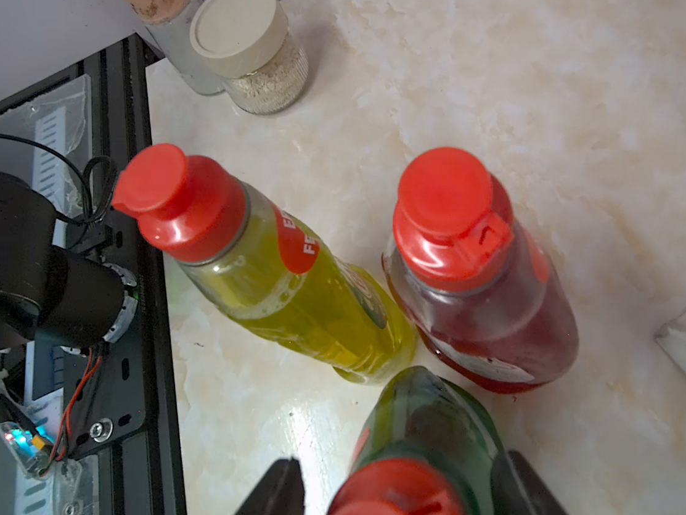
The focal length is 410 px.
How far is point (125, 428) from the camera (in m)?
0.297
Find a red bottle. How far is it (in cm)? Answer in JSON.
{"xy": [471, 275], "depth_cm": 9.7}
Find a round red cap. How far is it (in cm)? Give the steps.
Pixel: (451, 221)
Edge pixels: (453, 148), (453, 290)
Size in pixels = 290 - 148 = 142 px
Actual size ≈ 3.2 cm
Distance = focal length · actual size / size in pixels = 410 · 3.2 / 142 = 9.2 cm
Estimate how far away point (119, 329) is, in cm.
31.9
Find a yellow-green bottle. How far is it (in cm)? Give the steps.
Pixel: (254, 259)
Edge pixels: (228, 317), (300, 222)
Size in pixels = √((300 - 228)² + (317 - 222)²) = 119 px
Actual size ≈ 4.1 cm
Distance = focal length · actual size / size in pixels = 410 · 4.1 / 119 = 14.1 cm
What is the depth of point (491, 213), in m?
0.088
